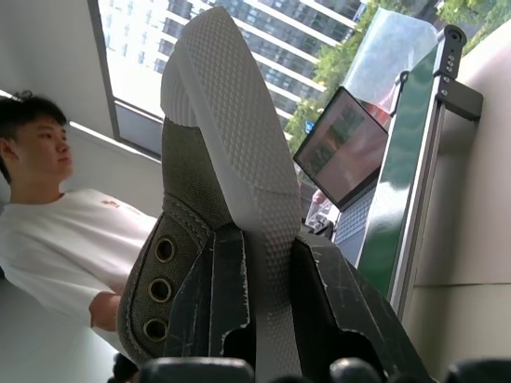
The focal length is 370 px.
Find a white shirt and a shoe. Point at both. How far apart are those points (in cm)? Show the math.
White shirt: pixel (68, 250), depth ≈ 86.9 cm
Shoe: pixel (227, 162), depth ≈ 8.6 cm
Offset across the image ≈ 41.0 cm
Depth offset = 86.9 − 8.6 = 78.3 cm
Total distance = √(offset across the image² + depth offset²) = √(41.0² + 78.3²) = 88.4 cm
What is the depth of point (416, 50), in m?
0.739
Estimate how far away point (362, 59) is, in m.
0.815
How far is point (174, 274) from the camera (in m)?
0.119
